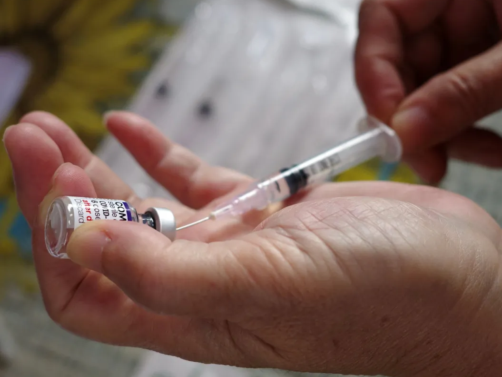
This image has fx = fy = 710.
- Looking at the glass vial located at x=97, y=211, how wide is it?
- 1.8 cm
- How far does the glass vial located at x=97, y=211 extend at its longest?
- 3.4 cm
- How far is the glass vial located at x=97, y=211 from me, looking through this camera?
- 18.8 cm
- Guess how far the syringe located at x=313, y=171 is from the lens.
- 26.2 cm
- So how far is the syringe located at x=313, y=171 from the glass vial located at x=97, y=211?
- 9.6 cm
